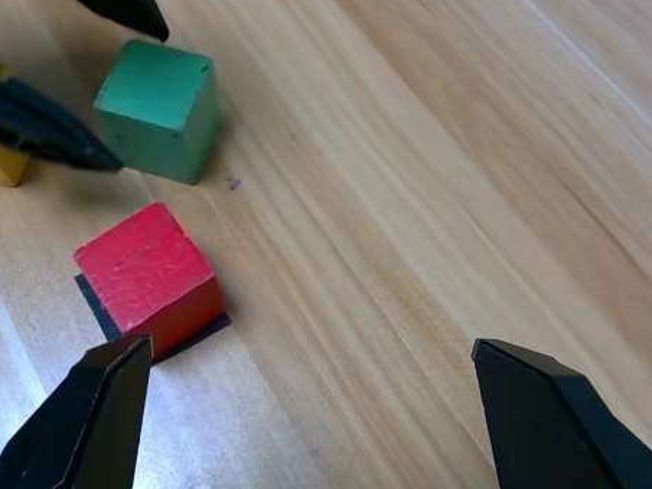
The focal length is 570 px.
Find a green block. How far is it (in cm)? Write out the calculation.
Position in the image: (159, 116)
Endpoints: (141, 169), (174, 49)
Apparent size = √((174 − 141)² + (169 − 49)²) = 124 px
Physical size ≈ 5.4 cm
Distance = focal length × physical size / apparent size = 570 × 5.4 / 124 = 24.8 cm
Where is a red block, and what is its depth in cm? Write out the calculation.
Position in the image: (152, 279)
Endpoints: (118, 225), (190, 337)
Apparent size = √((190 − 118)² + (337 − 225)²) = 133 px
Physical size ≈ 5.3 cm
Distance = focal length × physical size / apparent size = 570 × 5.3 / 133 = 22.7 cm
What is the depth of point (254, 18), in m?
0.308
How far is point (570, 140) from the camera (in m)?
0.272
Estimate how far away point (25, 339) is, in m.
0.242
